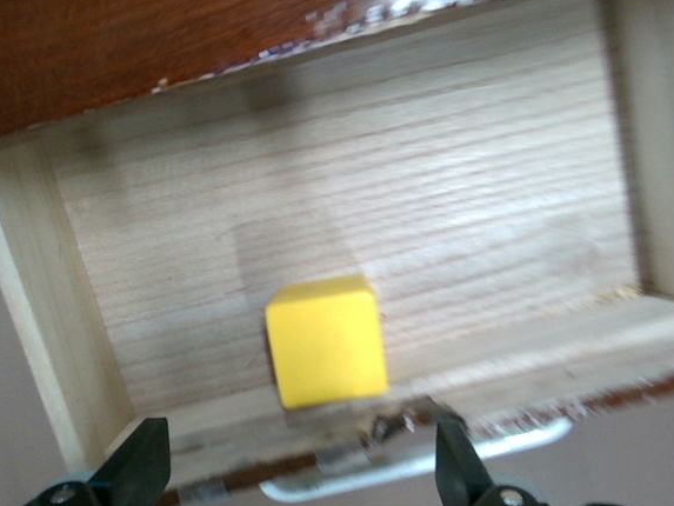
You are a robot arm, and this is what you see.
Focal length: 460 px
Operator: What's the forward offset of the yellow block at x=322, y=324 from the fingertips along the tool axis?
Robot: Estimated 43 mm.
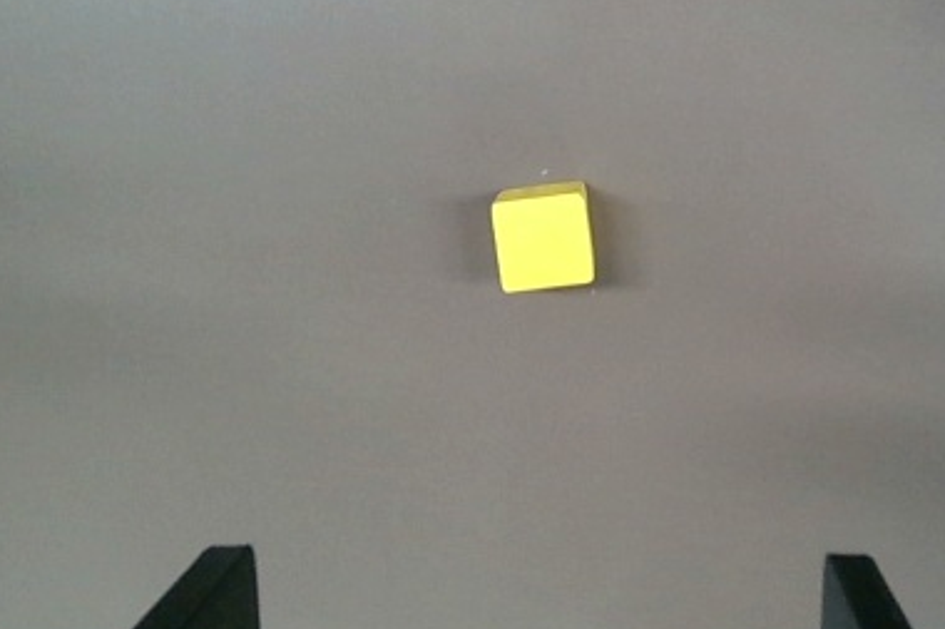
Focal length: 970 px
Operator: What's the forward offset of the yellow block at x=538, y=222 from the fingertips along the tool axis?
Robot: Estimated 351 mm.
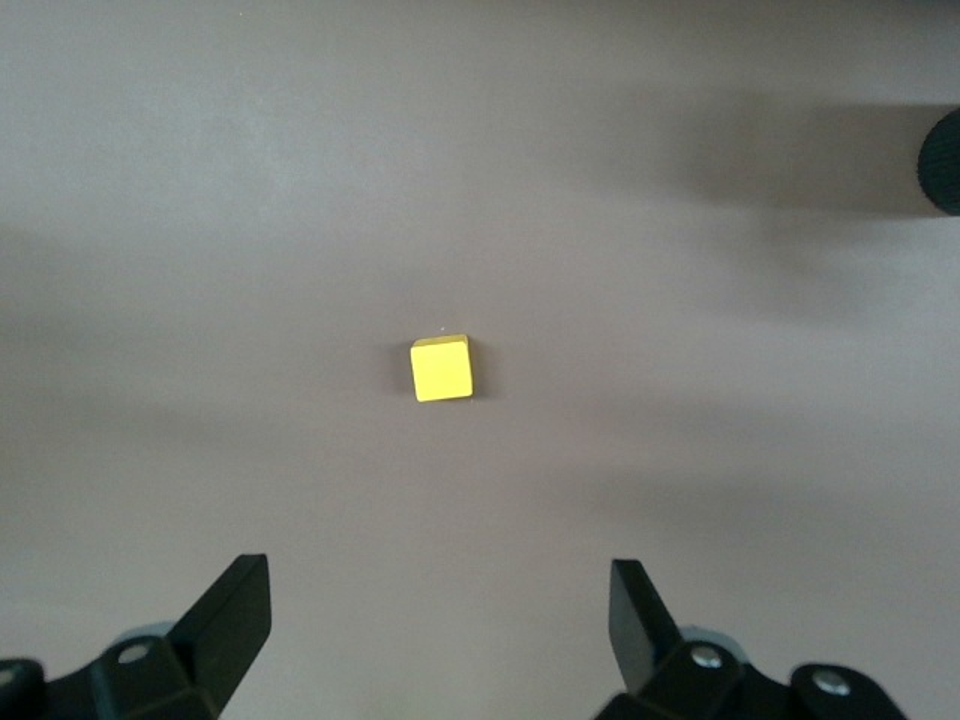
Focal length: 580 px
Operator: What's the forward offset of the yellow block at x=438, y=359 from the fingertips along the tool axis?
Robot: Estimated 352 mm.
